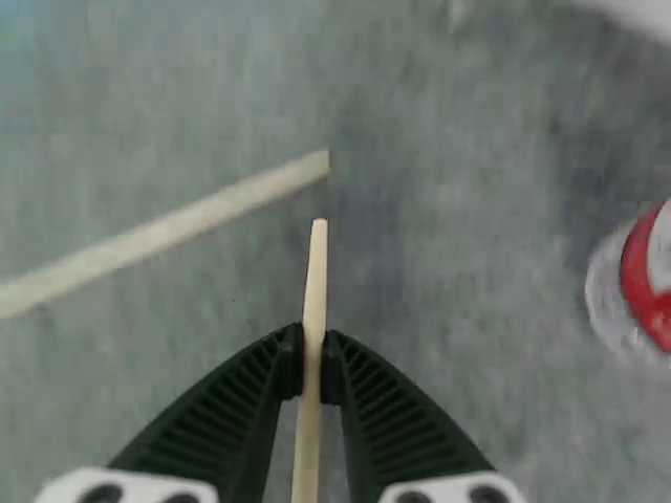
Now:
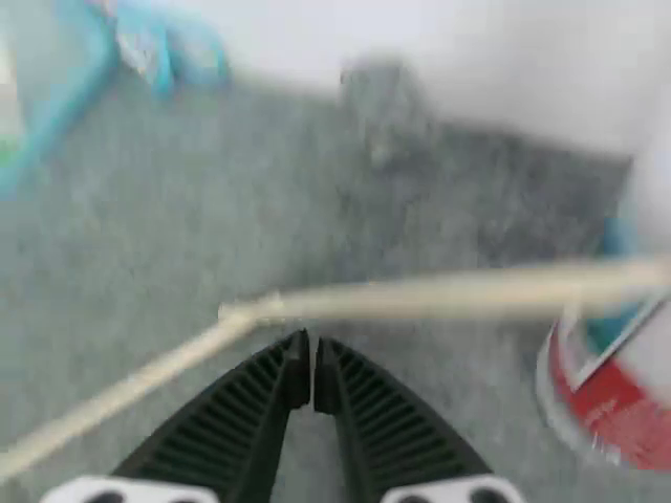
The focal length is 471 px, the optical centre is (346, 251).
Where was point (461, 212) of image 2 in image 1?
[536, 92]
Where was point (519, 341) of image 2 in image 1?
[574, 236]
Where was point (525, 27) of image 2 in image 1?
out of view
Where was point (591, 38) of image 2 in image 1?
out of view
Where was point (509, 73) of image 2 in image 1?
out of view
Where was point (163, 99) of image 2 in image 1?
out of view
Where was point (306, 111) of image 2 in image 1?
out of view
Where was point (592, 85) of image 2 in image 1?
out of view
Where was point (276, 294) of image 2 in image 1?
[321, 155]
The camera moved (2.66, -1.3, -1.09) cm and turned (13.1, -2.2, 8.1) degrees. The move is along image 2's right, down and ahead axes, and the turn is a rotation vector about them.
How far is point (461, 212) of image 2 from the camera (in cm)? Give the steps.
Same point in image 1: (536, 92)
Lens distortion: small
With the camera's turn undone = (536, 92) rotated by (-13.1, 2.2, -8.1) degrees = (530, 178)
Parallax in x = 530 - 461 = 69 px
Pixels from centre = 530 - 346 = 184 px
Depth = (focal length × move right - pixels from centre × move ahead) / parallax = (471 × 2.66 - 184 × (-1.09)) / 69 = (1252.86 - (-200.56)) / 69 = 1453.42 / 69 = 21.1 cm
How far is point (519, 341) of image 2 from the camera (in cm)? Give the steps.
Same point in image 1: (574, 236)
Lens distortion: small
With the camera's turn undone = (574, 236) rotated by (-13.1, 2.2, -8.1) degrees = (603, 311)
Parallax in x = 603 - 519 = 84 px
Pixels from centre = 603 - 346 = 257 px
Depth = (focal length × move right - pixels from centre × move ahead) / parallax = (471 × 2.66 - 257 × (-1.09)) / 84 = (1252.86 - (-280.13)) / 84 = 1532.99 / 84 = 18.2 cm
